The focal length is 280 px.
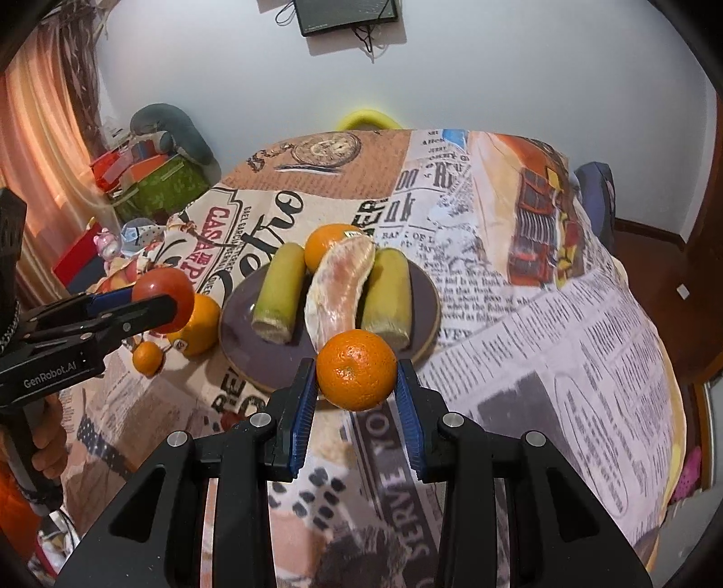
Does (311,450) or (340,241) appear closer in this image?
(311,450)

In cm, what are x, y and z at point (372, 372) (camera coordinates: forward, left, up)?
(10.2, -0.7, -2.7)

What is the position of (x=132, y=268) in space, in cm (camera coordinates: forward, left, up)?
(31.9, 32.9, 4.6)

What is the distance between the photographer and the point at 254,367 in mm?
199

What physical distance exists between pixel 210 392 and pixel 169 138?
1.550 metres

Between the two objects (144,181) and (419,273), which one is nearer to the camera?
(419,273)

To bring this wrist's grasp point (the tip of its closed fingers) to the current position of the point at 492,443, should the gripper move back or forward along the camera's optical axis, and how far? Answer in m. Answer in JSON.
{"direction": "back", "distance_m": 0.064}

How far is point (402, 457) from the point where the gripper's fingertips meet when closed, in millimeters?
82

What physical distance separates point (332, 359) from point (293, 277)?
0.515 feet

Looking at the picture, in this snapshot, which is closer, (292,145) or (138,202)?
(292,145)

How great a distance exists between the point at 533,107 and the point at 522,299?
1185 mm

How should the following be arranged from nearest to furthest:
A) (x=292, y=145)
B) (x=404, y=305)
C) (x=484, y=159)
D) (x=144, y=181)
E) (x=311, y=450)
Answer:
(x=311, y=450) < (x=404, y=305) < (x=484, y=159) < (x=292, y=145) < (x=144, y=181)

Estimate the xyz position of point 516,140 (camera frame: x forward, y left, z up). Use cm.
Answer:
(38.0, -29.3, 28.6)

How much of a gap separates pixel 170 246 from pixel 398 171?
38.0 centimetres

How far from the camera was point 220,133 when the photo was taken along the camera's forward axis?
120.3 centimetres

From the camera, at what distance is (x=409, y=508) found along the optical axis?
137 millimetres

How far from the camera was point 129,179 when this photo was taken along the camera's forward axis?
98.0 centimetres

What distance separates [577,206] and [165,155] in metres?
1.732

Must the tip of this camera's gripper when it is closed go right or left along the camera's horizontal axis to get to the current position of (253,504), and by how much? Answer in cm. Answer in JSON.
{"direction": "left", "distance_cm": 2.3}

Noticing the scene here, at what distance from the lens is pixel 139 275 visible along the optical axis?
31.8 centimetres

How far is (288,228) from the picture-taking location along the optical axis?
379mm

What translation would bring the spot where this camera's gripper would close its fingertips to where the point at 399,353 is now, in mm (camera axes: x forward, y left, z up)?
(69, -32, -2)

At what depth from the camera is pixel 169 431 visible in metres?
0.187

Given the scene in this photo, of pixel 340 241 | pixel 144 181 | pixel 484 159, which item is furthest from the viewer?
pixel 144 181

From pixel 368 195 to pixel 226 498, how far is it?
407 millimetres

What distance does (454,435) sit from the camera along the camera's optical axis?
6.8 centimetres

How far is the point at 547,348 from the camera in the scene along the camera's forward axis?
184mm
